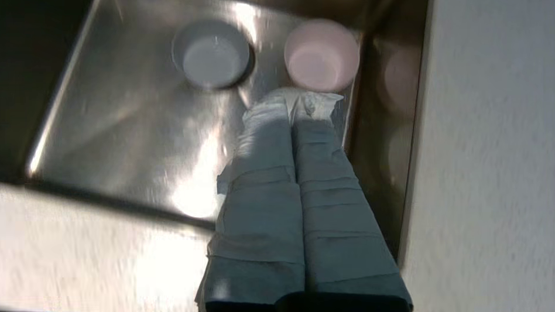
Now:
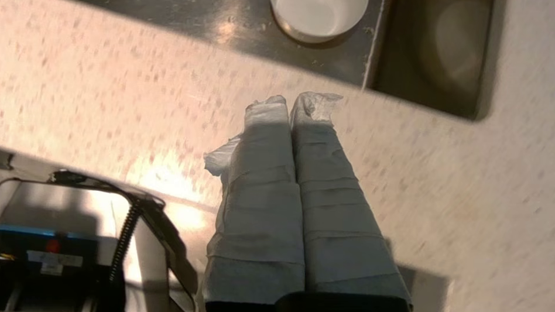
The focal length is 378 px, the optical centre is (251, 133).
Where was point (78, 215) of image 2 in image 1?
hidden
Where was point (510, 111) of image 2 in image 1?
[418, 263]
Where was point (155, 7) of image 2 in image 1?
[163, 144]
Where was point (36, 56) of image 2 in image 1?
[94, 257]
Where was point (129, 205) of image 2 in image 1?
hidden
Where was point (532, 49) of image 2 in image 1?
[432, 214]
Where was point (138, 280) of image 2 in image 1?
out of view
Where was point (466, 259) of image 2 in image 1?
out of view
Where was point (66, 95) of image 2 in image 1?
[116, 283]
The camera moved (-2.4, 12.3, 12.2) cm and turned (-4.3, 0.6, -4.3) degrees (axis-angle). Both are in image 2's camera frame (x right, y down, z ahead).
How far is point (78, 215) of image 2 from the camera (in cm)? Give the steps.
Same point in image 1: hidden, so can't triangulate
Depth by eye ≈ 77.2 cm
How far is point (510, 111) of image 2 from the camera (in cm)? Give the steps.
Same point in image 1: (418, 263)
Lens distortion: small
With the camera's turn undone = (418, 263) rotated by (4.3, -0.6, 4.3) degrees = (401, 243)
Shift in y = 243 - 111 = 132 px
Pixels from centre = 243 - 133 = 110 px
Depth = (focal length · move down - pixels from centre · move ahead) / shift = (378 · 12.3 - 110 · 12.2) / 132 = (4649.4 - 1342) / 132 = 3307.4 / 132 = 25.1 cm
